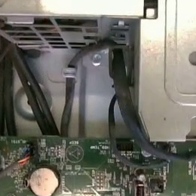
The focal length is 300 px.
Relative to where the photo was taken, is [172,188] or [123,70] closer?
[123,70]

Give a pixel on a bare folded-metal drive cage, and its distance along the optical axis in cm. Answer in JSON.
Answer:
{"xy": [191, 37], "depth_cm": 12.6}

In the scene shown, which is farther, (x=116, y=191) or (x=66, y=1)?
(x=116, y=191)

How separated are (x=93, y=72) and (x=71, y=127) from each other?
44 mm

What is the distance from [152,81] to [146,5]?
0.109 ft

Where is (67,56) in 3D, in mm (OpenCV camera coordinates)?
(-22, -30, 224)

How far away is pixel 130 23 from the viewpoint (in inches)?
5.41

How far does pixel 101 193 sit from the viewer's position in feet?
0.683

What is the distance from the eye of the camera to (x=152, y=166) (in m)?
0.206

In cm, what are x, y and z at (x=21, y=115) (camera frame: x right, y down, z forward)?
(-5.7, 1.3, 22.4)

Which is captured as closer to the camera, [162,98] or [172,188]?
[162,98]

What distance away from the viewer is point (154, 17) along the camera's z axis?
5.06 inches

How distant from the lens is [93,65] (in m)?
0.222

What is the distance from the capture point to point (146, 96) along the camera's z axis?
0.126m

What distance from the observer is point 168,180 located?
0.681 feet

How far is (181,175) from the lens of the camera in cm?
20.8

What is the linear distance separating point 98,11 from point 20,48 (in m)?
0.100

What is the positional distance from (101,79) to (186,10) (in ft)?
0.345
